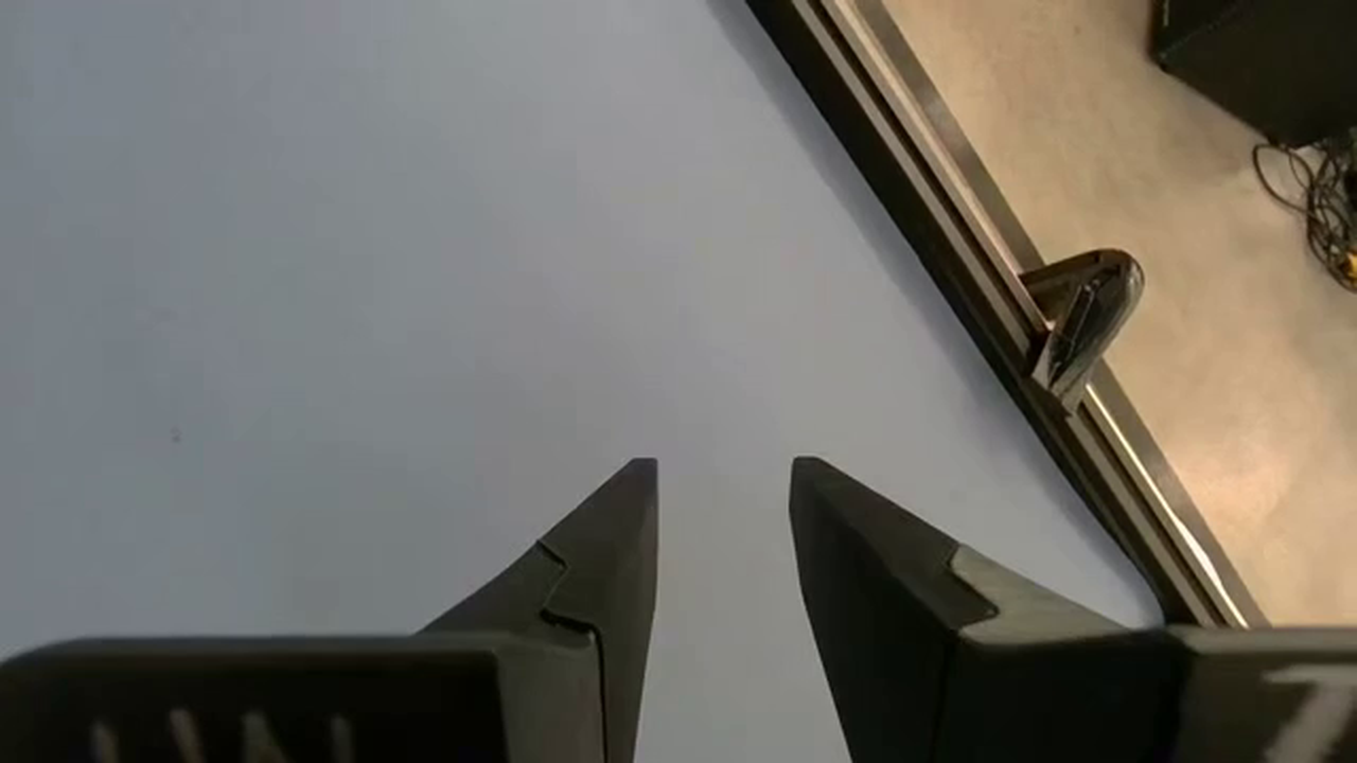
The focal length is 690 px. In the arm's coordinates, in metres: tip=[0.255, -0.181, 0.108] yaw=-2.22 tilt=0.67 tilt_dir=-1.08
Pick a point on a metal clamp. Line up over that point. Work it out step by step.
Metal clamp: pixel (1082, 318)
Going straight down, the gripper lands at: (592, 525)
Error right in the picture: about 0.192 m
Error up in the picture: about 0.083 m
Picture right, in the arm's axes = (cos(yaw), sin(yaw)) = (cos(-2.22), sin(-2.22)) = (-0.605, -0.797)
Picture up, in the arm's axes = (-sin(yaw), cos(yaw)) = (0.797, -0.605)
Move = error right * picture right + error up * picture up = 0.192 * (-0.605, -0.797) + 0.083 * (0.797, -0.605) = (-0.050, -0.203) m
New position = tip + move = (0.255, -0.181) + (-0.050, -0.203) = (0.205, -0.384) m
Distance to move = sqrt((-0.050)^2 + (-0.203)^2) = 0.209 m
Already lined up (within 0.02 m)? 0.209 >= 0.02, so no
